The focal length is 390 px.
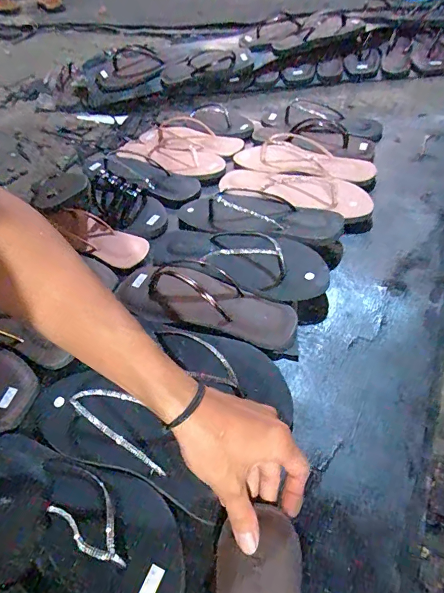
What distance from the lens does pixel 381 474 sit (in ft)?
1.195

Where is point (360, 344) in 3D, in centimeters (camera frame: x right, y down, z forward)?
(16.5, 5.7, 46.3)

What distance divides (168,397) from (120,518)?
0.544 feet

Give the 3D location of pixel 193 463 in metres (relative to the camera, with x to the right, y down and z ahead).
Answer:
(-0.021, 0.125, 0.291)

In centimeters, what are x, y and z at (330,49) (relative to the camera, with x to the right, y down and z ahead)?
(26.3, -59.5, 93.9)

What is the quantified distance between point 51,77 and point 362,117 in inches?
33.52

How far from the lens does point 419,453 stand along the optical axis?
1.246 ft

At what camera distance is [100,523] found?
358mm

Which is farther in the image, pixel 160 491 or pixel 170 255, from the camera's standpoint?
pixel 170 255

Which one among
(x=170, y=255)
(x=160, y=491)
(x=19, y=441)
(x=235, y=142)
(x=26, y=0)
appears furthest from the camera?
(x=26, y=0)

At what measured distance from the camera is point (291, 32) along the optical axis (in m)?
0.958

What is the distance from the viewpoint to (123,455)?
1.304 feet

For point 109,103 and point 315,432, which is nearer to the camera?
point 315,432

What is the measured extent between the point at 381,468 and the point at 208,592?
18.7 cm

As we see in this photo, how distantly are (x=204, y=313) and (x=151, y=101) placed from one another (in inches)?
27.83

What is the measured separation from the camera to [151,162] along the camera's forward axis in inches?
28.96

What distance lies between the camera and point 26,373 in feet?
1.551

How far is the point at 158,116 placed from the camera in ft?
3.057

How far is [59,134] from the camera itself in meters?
0.932

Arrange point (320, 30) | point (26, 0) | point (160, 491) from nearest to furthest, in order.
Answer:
point (160, 491)
point (320, 30)
point (26, 0)

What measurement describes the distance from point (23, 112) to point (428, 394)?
1.077 meters

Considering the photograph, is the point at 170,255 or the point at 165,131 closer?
the point at 170,255

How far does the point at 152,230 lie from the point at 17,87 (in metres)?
0.819
